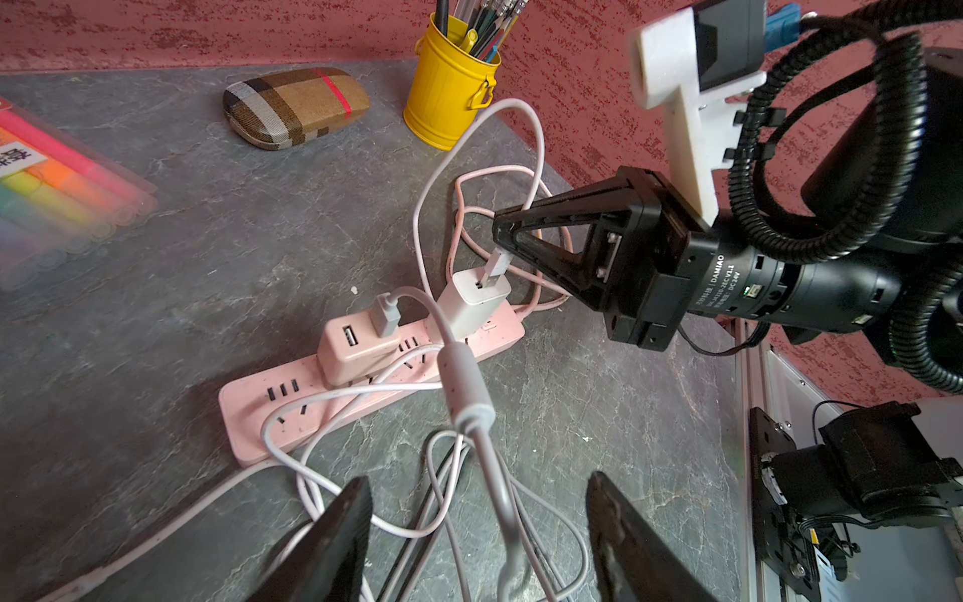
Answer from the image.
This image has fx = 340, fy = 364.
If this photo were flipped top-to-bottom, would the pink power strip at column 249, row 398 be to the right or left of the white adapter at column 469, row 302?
Left.

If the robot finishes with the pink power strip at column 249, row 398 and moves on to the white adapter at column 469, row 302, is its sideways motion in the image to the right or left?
Right.

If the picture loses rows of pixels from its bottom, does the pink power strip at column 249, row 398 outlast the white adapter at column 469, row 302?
No.

